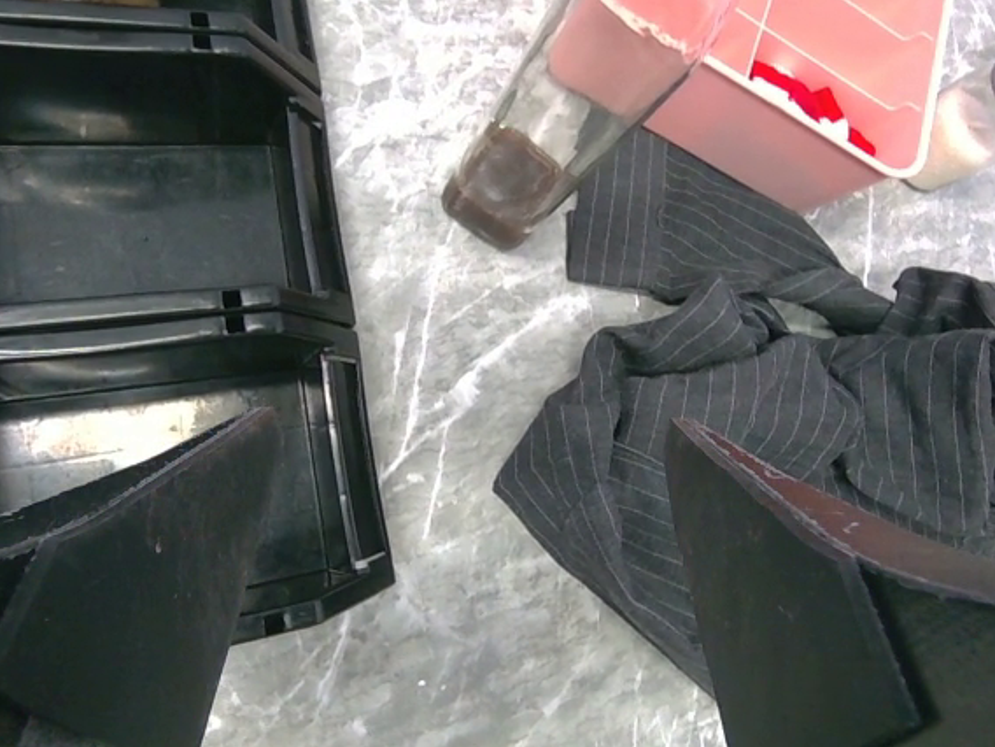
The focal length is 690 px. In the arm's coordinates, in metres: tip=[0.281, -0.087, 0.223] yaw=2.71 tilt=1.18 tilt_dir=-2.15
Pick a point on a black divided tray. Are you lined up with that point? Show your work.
Black divided tray: at (67, 409)
Where the gripper would land, going straight down: (359, 484)
Error right in the image ~ -0.127 m
Error up in the image ~ 0.030 m
Image right, in the arm's axes = (cos(yaw), sin(yaw)) = (cos(2.71), sin(2.71)) = (-0.908, 0.418)
Image up, in the arm's axes = (-sin(yaw), cos(yaw)) = (-0.418, -0.908)
Move = error right * image right + error up * image up = -0.127 * (-0.908, 0.418) + 0.030 * (-0.418, -0.908) = (0.103, -0.080) m
Goal = tip + move = (0.281, -0.087) + (0.103, -0.080) = (0.384, -0.167) m
Distance to move = sqrt(0.103**2 + (-0.080)**2) = 0.130 m
Lined up (within 0.02 m)? 0.130 >= 0.02, so no
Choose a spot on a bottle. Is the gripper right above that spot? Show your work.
Bottle: at (643, 6)
Where the gripper would land, going straight down: (359, 484)
Error right in the image ~ 0.058 m
Error up in the image ~ 0.141 m
Image right, in the arm's axes = (cos(yaw), sin(yaw)) = (cos(2.71), sin(2.71)) = (-0.908, 0.418)
Image up, in the arm's axes = (-sin(yaw), cos(yaw)) = (-0.418, -0.908)
Move = error right * image right + error up * image up = 0.058 * (-0.908, 0.418) + 0.141 * (-0.418, -0.908) = (-0.112, -0.104) m
Goal = tip + move = (0.281, -0.087) + (-0.112, -0.104) = (0.169, -0.191) m
Distance to move = sqrt((-0.112)**2 + (-0.104)**2) = 0.153 m
Lined up (within 0.02 m)? 0.153 >= 0.02, so no
